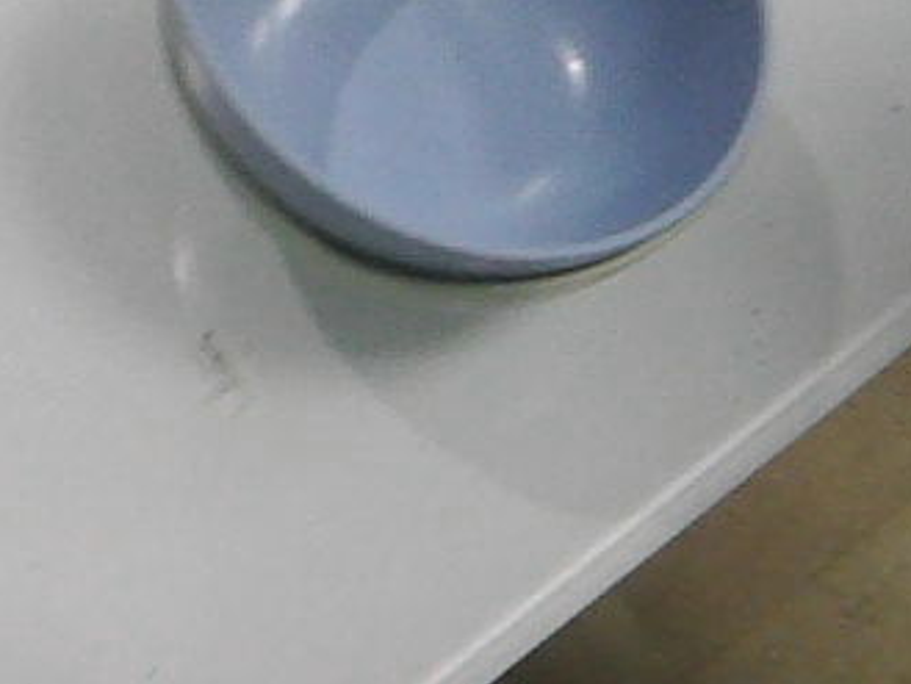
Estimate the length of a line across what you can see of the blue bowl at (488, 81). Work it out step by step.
True span ≈ 12.5 cm
Edges: (181, 81), (757, 81)
Span in the image = 757 - 181 = 576 px
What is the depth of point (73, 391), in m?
0.332
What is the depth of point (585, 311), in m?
0.345
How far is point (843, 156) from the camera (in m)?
0.360
